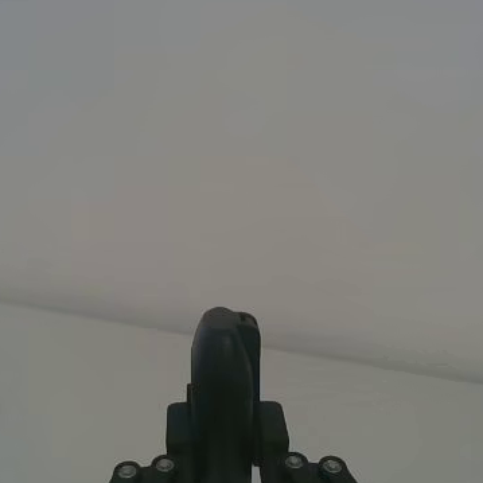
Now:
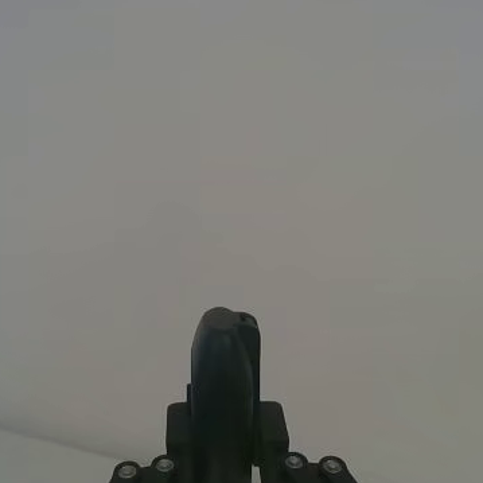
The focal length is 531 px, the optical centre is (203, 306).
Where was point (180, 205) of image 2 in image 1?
[102, 18]
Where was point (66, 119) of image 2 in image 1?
out of view
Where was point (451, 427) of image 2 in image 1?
[378, 256]
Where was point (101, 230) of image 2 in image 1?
[14, 52]
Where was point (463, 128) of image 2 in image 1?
out of view
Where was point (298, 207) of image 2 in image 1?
[230, 18]
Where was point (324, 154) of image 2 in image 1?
out of view
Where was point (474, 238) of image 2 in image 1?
[412, 49]
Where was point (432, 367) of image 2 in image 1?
[363, 195]
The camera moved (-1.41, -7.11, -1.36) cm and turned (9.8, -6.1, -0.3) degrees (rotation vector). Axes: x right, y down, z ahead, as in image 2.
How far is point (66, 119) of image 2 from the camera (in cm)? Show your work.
Match in image 1: out of view, so can't triangulate
Depth by eye ≈ 54.0 cm
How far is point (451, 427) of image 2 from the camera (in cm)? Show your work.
Match in image 1: (378, 256)
Lens distortion: small
Corrected for the turn = (378, 256) rotated by (-9.8, 6.1, 0.3) degrees = (443, 348)
Disparity in y = 348 - 427 = -79 px
Pixels from centre = 348 - 306 = 42 px
Depth = (focal length · move down - pixels from centre · move ahead) / disparity = (531 · (-7.11) - 42 · (-1.36)) / (-79) = (-3775.41 - (-57.12)) / (-79) = -3718.29 / (-79) = 47.1 cm
